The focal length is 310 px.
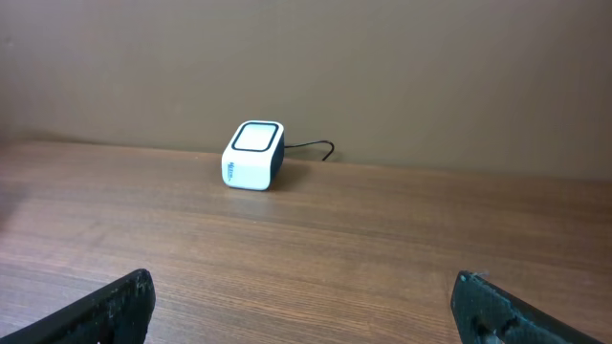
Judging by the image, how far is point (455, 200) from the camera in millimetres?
488

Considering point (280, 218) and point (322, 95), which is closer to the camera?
point (280, 218)

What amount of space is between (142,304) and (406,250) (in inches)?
13.69

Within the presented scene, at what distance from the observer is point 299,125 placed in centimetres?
63.1

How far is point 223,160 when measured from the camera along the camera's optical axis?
1.727ft

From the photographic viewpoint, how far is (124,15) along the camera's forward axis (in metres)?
0.62

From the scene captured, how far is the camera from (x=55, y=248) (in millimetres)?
400

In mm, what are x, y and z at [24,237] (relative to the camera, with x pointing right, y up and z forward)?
(-385, -92, 425)

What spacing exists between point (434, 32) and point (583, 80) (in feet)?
0.80

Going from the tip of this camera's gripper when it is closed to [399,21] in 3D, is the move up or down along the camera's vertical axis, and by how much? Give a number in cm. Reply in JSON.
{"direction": "up", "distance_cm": 28.2}

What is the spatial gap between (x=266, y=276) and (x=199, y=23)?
49.4cm

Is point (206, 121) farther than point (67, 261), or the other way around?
point (206, 121)

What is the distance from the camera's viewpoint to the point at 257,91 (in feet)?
2.04

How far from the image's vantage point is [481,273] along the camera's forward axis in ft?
1.13

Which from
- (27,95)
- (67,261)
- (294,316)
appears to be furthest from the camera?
(27,95)

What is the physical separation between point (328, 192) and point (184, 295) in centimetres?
27.3

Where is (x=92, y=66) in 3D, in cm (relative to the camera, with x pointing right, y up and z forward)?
(-47.0, 23.3, 68.4)

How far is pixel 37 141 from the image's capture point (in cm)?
79.3

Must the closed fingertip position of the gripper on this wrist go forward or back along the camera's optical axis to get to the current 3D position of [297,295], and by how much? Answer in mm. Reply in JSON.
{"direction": "forward", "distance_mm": 229}

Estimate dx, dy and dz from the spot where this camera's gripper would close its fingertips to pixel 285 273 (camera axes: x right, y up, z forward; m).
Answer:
(-0.020, -0.082, 0.258)

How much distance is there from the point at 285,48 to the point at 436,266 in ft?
1.45

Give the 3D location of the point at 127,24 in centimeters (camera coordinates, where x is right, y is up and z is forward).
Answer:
(-35.6, 29.8, 62.4)

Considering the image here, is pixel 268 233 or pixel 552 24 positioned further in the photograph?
pixel 552 24

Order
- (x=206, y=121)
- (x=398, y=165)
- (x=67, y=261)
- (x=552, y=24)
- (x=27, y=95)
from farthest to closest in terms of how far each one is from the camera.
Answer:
(x=27, y=95) → (x=206, y=121) → (x=398, y=165) → (x=552, y=24) → (x=67, y=261)

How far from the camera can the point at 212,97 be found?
65.0 cm

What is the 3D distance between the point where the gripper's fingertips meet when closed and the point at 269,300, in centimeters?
24.7

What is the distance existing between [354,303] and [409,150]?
36.7 cm
